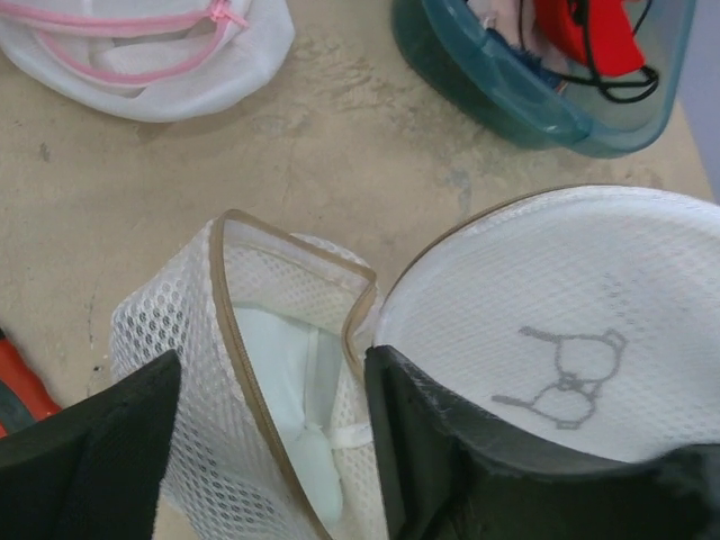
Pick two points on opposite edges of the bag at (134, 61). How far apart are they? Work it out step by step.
Actual size ≈ 14.6 cm
Edges: (11, 61), (282, 61)
Apparent size = 282 - 11 = 271 px
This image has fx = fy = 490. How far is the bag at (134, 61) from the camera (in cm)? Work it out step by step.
Distance from the camera = focal length · actual size / apparent size = 490 · 14.6 / 271 = 26.4 cm
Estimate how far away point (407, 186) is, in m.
0.368
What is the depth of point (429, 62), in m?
0.373
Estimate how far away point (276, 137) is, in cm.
33.0
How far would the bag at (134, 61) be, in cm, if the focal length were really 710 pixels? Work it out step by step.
Distance from the camera = focal length · actual size / apparent size = 710 · 14.6 / 271 = 38.3 cm
